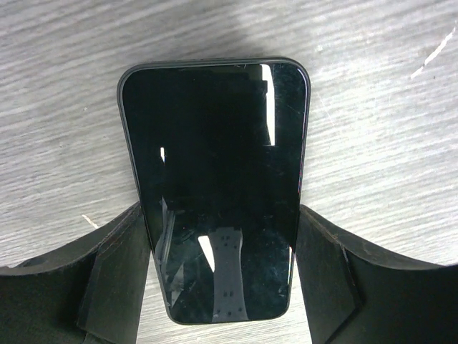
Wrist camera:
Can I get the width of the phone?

~6.8 cm

